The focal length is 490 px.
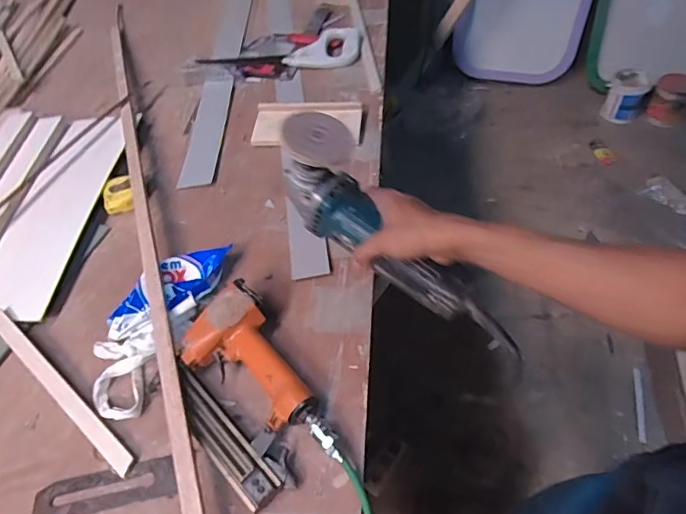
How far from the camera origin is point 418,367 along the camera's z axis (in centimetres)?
147.4

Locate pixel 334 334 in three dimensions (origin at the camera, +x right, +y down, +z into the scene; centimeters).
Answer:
(-1.1, 10.3, 65.0)

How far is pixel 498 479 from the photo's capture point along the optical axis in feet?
4.292

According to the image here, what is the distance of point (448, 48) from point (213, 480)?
2.100 metres

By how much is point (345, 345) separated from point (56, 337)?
39.8 cm

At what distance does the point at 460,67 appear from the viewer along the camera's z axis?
2241 mm

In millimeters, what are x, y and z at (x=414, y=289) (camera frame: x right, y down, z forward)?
(75, 35, 516)

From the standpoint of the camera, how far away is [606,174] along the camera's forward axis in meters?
1.915

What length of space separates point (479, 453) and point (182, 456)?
1.060 meters

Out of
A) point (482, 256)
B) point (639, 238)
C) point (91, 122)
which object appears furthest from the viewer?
point (639, 238)

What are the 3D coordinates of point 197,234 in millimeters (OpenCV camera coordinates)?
(-233, -36, 784)

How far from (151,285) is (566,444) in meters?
1.226

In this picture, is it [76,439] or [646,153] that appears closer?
[76,439]

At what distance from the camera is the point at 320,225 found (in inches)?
21.21

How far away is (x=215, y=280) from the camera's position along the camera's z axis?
0.709m

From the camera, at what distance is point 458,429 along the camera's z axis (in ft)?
4.594

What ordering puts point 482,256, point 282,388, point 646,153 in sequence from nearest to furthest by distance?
point 482,256
point 282,388
point 646,153

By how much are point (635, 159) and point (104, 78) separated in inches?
74.74

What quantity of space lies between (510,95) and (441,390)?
4.946 ft

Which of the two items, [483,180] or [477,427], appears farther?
[483,180]

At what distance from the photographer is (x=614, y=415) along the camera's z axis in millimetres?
1375

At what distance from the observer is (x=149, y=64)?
1.098m
